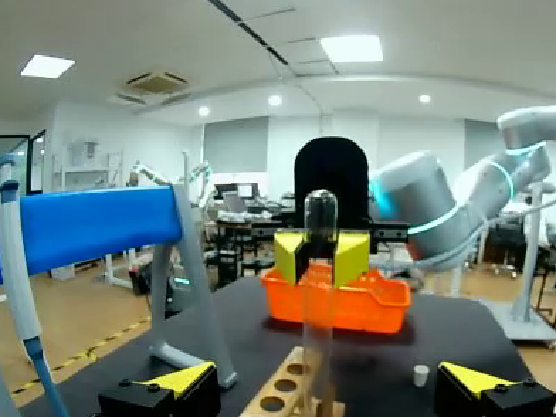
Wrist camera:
Depth check: which is nearer the camera, the spot at pixel (477, 138) or the spot at pixel (400, 399)? Answer in a sentence.
Answer:
Between the spot at pixel (477, 138) and the spot at pixel (400, 399), the one that comes first in depth is the spot at pixel (400, 399).
Report the depth value at the spot at pixel (456, 139). Give it in metres. Answer in a sentence.
Answer:
The spot at pixel (456, 139) appears at a camera distance of 4.6 meters.
Say the depth of the spot at pixel (386, 328). Give it in metres. Answer in a sentence.
Answer:
Seen from the camera, the spot at pixel (386, 328) lies at a depth of 0.5 meters.
Range to the spot at pixel (217, 104) (metres)? Answer in a sentence.
Answer:
The distance from the camera to the spot at pixel (217, 104) is 5.0 meters.
What's the depth of the spot at pixel (305, 126) in this frame (metres)? Answer in a sentence.
Answer:
Measured from the camera, the spot at pixel (305, 126) is 5.6 meters away.
